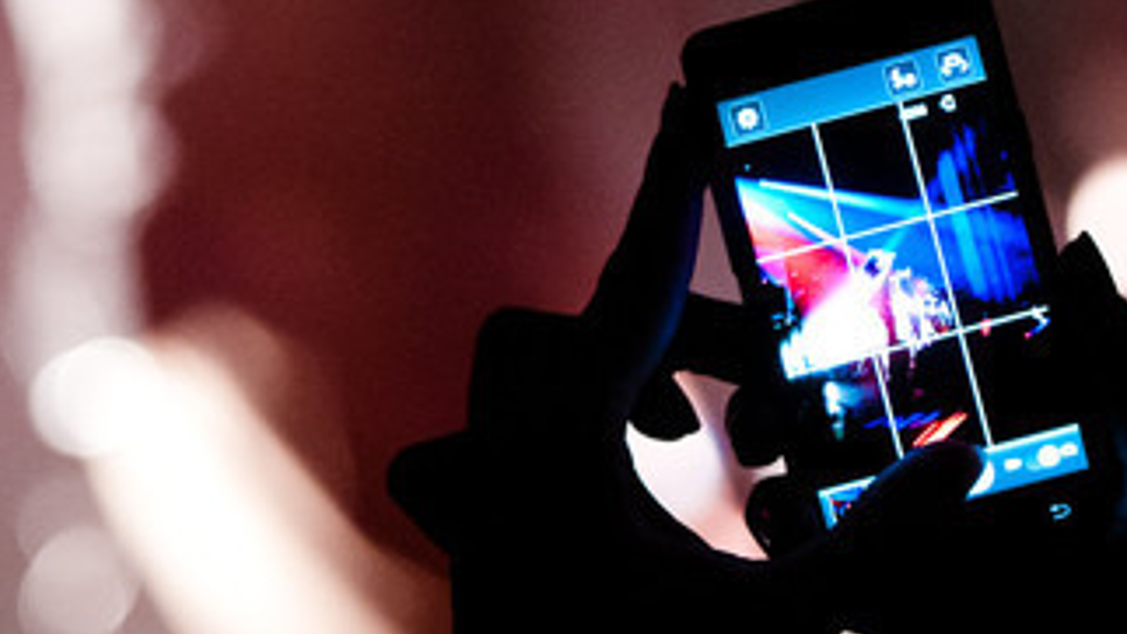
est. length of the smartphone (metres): 0.118
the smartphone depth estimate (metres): 0.653
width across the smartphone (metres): 0.070
